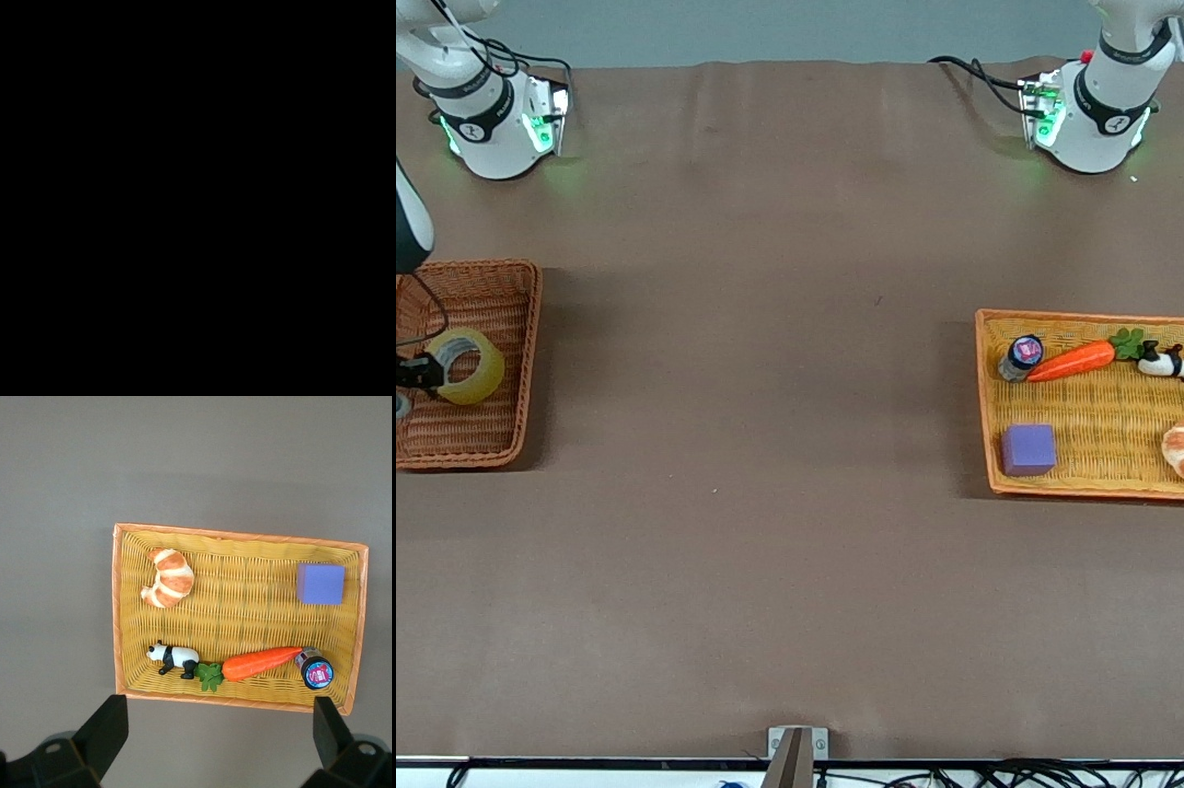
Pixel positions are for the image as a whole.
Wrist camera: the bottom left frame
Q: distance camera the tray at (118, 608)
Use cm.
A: 50.2
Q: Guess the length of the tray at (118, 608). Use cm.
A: 39.8
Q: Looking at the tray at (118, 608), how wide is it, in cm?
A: 27.8
